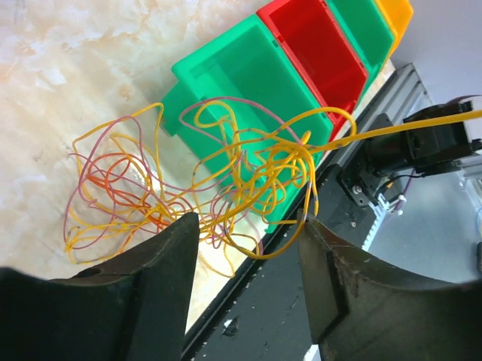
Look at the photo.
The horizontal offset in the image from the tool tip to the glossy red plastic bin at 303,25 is 7.2 centimeters right.
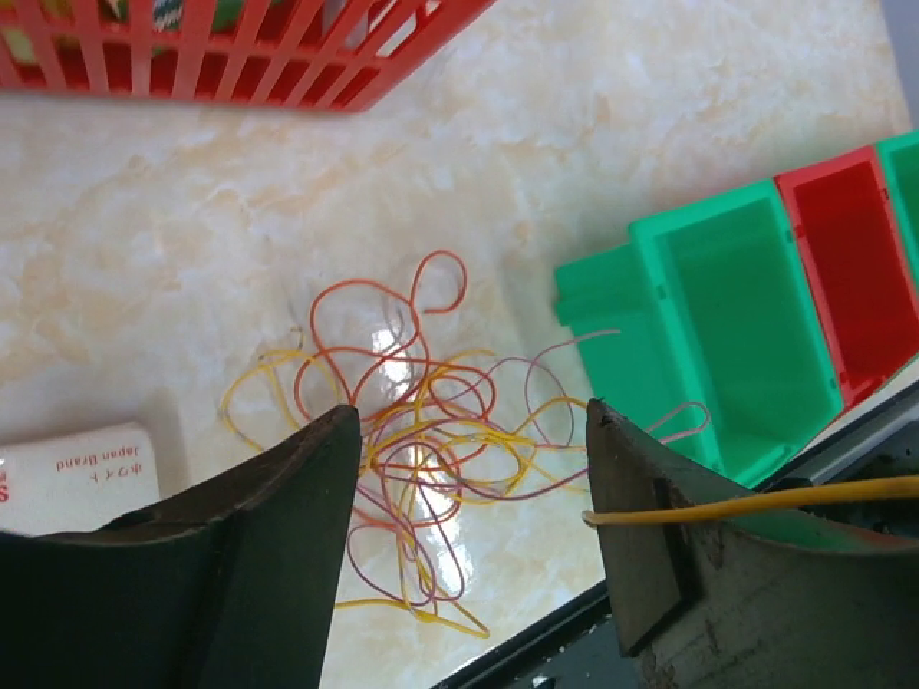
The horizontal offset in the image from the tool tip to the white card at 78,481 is 13.4 centimeters left.
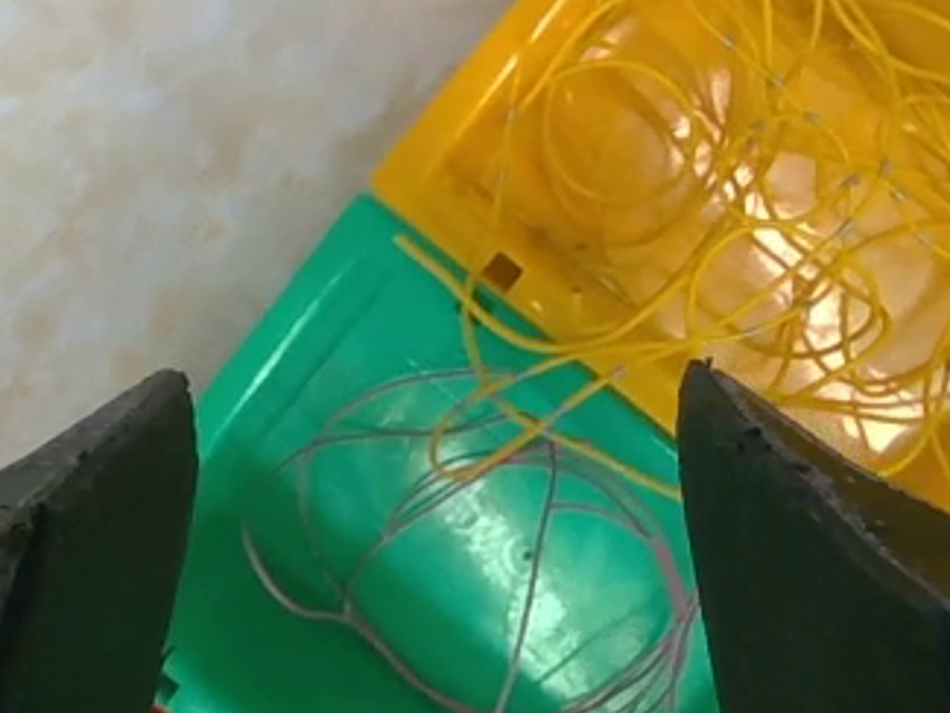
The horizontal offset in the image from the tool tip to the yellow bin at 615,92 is 4.4 centimeters right.
